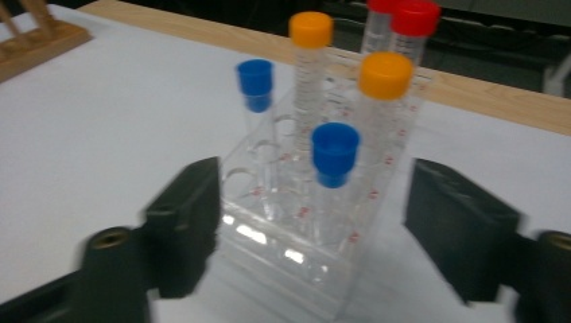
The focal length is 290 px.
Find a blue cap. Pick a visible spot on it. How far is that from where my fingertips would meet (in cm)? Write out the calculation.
Where the fingertips would meet: at (308, 178), depth ~ 11.2 cm
Blue cap: at (255, 70), depth ~ 12.4 cm
Forward = object depth - fingertip depth = 12.4 - 11.2 = 1.2 cm
Right of the fingertips ~ -2.2 cm
Down from the fingertips ~ -4.5 cm
Total distance = sqrt(forward**2 + right**2 + down**2) = sqrt(1.2**2 + (-2.2)**2 + (-4.5)**2) = 5.2 cm
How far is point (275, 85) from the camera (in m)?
0.319
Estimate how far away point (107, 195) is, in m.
0.228
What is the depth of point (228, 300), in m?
0.173
